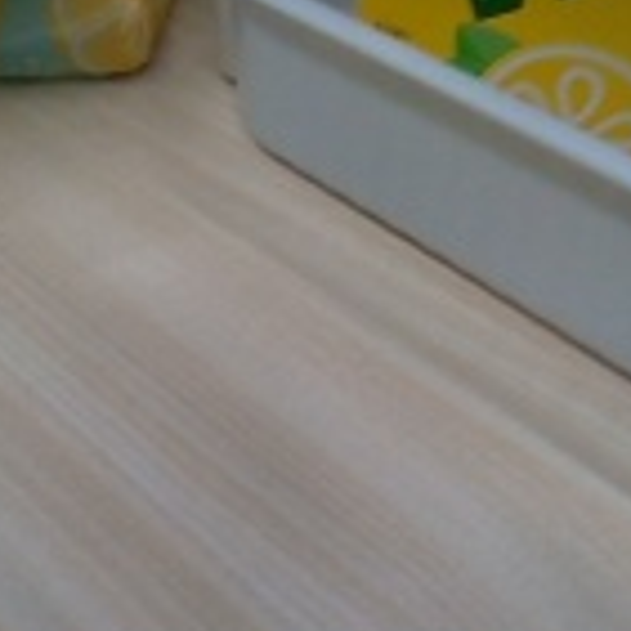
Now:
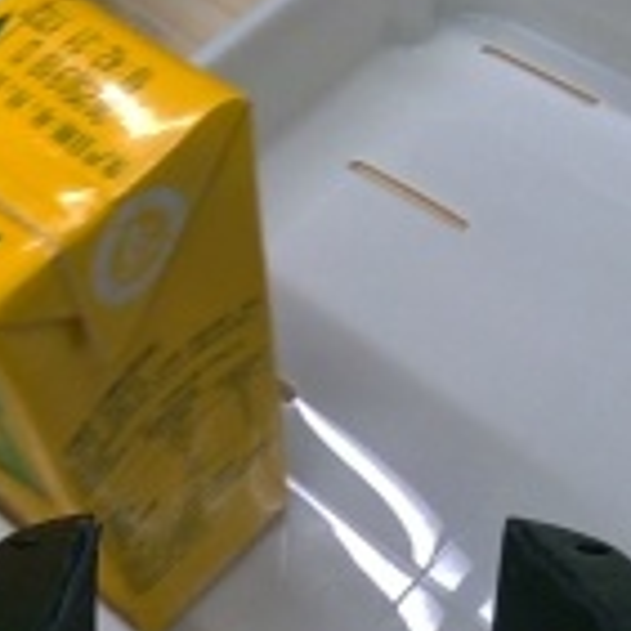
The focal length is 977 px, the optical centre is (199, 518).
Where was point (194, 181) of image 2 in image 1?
out of view
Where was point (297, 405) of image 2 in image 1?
hidden
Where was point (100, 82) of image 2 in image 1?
out of view
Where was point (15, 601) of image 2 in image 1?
on the gripper
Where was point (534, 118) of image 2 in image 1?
out of view
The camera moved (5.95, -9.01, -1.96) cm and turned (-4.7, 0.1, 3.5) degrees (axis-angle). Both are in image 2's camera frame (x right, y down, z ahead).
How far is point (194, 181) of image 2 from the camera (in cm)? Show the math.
Same point in image 1: out of view, so can't triangulate
Depth by eye ≈ 11.0 cm
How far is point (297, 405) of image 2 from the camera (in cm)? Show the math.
Same point in image 1: hidden, so can't triangulate
Depth by eye ≈ 21.6 cm
